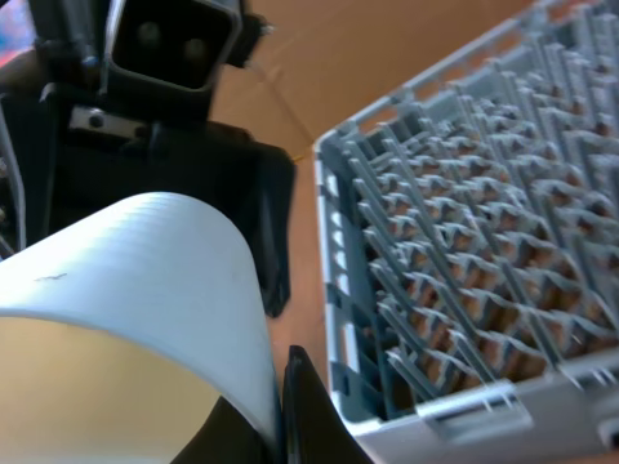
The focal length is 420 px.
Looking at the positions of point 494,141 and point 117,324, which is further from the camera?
point 494,141

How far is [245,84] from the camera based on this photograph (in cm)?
81.5

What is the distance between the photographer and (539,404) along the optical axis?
28.9 cm

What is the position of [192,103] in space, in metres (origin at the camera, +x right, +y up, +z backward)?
(-0.052, 0.057, -0.181)

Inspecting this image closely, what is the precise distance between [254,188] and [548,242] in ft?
1.173

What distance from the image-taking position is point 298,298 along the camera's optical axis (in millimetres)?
618

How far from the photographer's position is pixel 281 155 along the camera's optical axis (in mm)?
203

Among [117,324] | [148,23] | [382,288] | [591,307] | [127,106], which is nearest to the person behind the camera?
[117,324]

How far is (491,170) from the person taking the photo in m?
0.539

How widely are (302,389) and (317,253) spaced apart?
0.590 m

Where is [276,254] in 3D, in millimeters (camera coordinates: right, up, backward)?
(-14, -9, -172)

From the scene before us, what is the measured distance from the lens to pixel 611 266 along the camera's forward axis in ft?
1.271

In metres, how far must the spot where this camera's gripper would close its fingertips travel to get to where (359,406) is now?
0.303

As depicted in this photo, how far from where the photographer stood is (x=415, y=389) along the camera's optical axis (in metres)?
0.399

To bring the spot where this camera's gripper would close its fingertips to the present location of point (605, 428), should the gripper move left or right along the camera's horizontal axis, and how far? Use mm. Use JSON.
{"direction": "right", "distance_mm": 208}

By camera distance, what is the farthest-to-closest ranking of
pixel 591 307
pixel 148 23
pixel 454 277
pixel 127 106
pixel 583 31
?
pixel 583 31 → pixel 454 277 → pixel 591 307 → pixel 127 106 → pixel 148 23

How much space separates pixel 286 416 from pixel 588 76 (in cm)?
57.2

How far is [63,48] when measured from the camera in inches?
8.40

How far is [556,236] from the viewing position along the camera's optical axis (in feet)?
1.432

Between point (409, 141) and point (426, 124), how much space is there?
3.5cm

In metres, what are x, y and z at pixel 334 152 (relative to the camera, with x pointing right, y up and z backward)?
(0.038, 0.129, -0.686)

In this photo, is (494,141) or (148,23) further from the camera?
(494,141)

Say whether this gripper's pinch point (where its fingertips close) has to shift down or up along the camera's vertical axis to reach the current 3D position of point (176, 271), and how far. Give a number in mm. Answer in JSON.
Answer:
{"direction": "up", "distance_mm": 27}

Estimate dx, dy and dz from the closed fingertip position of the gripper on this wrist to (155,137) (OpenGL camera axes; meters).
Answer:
(-0.059, 0.077, -0.085)

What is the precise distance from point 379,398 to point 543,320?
16.4 centimetres

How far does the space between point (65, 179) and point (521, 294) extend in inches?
15.87

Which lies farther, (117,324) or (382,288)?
(382,288)
